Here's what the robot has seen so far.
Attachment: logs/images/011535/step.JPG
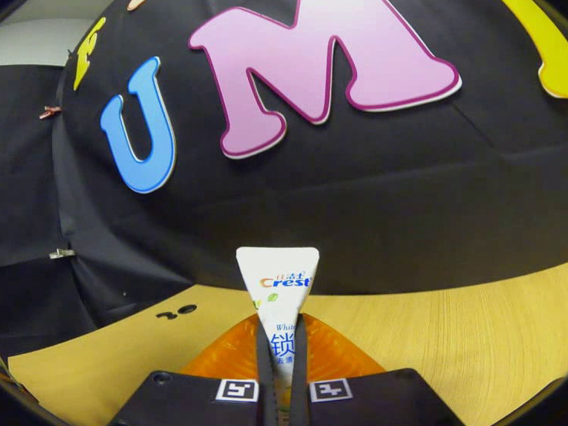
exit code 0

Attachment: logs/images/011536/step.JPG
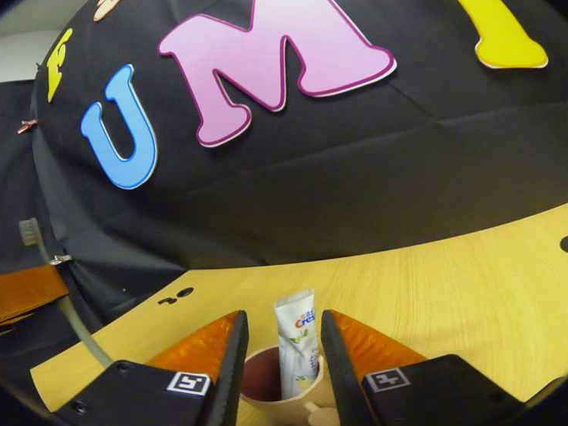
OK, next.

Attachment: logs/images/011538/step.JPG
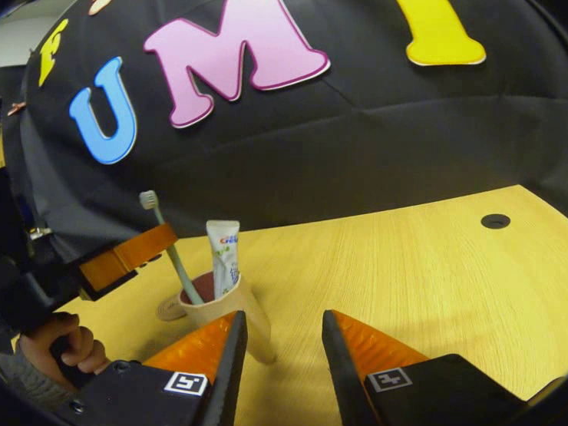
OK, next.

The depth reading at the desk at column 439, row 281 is 23.0cm.
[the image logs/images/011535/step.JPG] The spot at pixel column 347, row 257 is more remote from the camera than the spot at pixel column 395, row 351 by 14.1cm.
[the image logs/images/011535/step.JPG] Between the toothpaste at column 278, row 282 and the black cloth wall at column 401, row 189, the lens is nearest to the toothpaste.
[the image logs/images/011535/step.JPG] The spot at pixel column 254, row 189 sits 39.5cm from the camera.
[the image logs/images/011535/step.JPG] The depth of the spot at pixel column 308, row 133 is 31.5cm.
